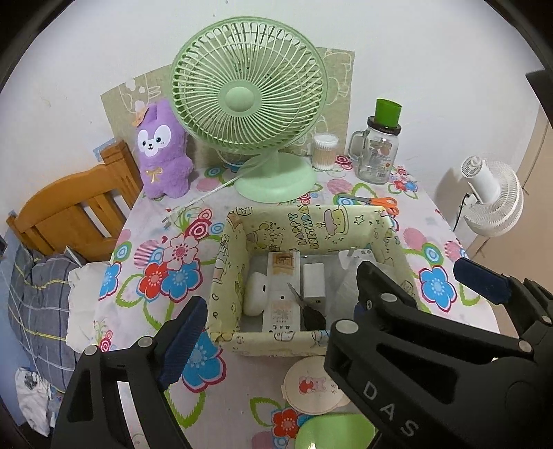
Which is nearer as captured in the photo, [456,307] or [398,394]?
[398,394]

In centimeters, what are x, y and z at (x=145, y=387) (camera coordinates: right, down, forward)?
(-4.4, 4.8, 4.7)

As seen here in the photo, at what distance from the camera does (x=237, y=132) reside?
0.26 meters

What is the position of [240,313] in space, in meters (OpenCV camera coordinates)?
(-0.045, 0.083, 0.233)

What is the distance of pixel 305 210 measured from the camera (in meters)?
0.25

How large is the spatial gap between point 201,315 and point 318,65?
284 mm

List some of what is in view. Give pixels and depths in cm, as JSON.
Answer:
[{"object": "pale yellow cartoon-print box", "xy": [311, 228], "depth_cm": 27.0}, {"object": "white charger", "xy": [313, 281], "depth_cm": 24.8}, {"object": "green fan", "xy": [249, 100], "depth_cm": 21.4}, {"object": "white earbud case", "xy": [255, 296], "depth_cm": 23.7}, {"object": "round bear coaster", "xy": [311, 387], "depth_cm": 19.9}, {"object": "long white remote", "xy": [281, 293], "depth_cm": 25.5}]

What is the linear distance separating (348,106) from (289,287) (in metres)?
0.44

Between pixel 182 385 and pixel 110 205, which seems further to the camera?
pixel 110 205

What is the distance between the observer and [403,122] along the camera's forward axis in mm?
451

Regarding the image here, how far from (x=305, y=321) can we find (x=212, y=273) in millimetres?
157

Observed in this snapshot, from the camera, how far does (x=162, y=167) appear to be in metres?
0.38

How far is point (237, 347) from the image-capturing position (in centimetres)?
15.7

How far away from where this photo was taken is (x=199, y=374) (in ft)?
0.71

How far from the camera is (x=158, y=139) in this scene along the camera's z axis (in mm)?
349

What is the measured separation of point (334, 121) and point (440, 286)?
0.43 metres

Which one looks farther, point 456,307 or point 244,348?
point 456,307

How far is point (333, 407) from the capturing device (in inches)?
7.10
